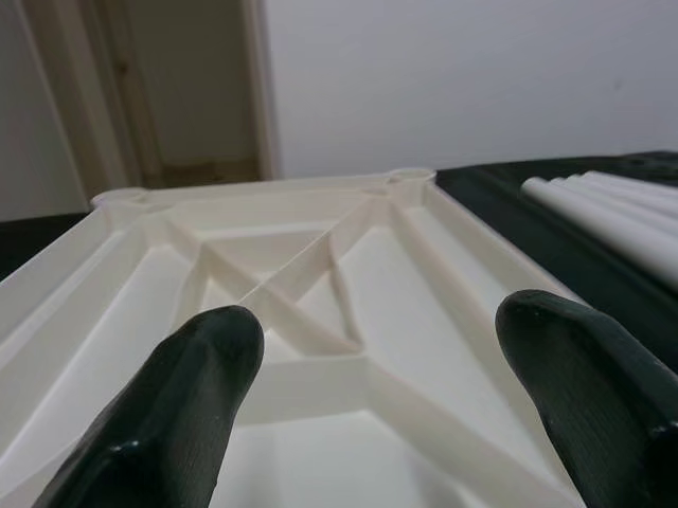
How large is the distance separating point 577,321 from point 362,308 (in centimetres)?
19.7

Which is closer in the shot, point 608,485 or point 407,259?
point 608,485

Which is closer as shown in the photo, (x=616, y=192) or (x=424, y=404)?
(x=424, y=404)

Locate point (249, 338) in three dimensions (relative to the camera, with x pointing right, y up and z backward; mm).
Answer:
(-21, -18, -93)

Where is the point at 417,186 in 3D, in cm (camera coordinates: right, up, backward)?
(7.2, 6.7, -42.5)

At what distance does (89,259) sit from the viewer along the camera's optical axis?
1.106 ft

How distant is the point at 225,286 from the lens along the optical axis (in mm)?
296

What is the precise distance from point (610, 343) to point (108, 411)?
0.078 m

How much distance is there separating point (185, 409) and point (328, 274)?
24.4 centimetres

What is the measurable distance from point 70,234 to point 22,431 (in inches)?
7.94

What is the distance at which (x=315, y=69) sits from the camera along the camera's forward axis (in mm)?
524

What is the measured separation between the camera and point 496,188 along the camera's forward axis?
0.495 m

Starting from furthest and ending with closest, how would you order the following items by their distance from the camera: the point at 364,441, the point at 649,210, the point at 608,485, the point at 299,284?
the point at 649,210
the point at 299,284
the point at 364,441
the point at 608,485

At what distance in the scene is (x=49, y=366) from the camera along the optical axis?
221 mm

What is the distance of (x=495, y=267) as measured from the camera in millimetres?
297

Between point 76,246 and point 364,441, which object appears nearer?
point 364,441

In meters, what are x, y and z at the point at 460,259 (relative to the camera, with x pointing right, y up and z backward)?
(0.084, -0.004, -0.315)

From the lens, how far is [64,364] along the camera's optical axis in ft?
0.749

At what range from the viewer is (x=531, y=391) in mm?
89

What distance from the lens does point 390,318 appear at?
0.262m

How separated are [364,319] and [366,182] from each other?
208mm

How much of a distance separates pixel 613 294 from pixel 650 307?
21mm

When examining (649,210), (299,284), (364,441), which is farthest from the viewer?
(649,210)
